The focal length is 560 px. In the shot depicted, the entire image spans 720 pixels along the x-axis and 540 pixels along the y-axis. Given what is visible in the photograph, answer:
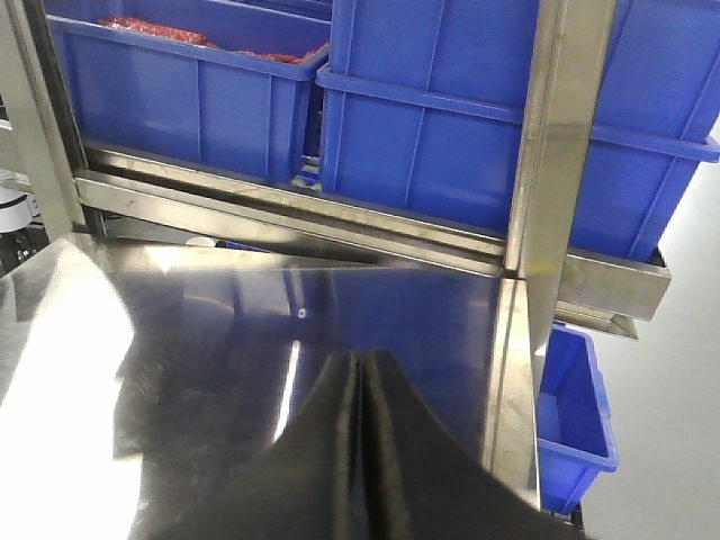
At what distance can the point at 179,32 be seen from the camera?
99.2 cm

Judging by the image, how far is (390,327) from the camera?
574 millimetres

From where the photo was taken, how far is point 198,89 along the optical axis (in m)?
0.735

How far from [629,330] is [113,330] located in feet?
2.042

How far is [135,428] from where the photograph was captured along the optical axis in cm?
43.6

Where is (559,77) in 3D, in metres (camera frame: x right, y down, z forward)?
(0.190, -0.166, 0.529)

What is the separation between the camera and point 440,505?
64 millimetres

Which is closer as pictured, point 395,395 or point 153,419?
point 395,395

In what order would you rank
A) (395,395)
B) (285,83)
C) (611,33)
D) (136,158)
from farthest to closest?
(136,158) > (285,83) > (611,33) > (395,395)

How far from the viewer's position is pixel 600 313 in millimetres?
732

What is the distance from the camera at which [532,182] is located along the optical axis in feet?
1.931

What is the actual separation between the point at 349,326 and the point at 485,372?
146 mm

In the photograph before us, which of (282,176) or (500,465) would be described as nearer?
(500,465)

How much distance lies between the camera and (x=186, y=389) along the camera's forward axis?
1.545ft

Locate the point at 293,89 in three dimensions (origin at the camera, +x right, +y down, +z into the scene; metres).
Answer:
(-0.084, -0.207, 0.709)

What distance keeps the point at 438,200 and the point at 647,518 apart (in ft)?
3.451

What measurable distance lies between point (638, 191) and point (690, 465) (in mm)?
1061

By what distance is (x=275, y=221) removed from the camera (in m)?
0.706

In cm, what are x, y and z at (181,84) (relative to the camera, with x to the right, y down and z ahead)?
(-23.4, -22.1, 73.9)

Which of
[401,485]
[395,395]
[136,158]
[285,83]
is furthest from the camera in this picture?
[136,158]

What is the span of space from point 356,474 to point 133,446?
0.377 metres

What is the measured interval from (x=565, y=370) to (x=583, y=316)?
24.10 inches

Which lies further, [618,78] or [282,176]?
[282,176]
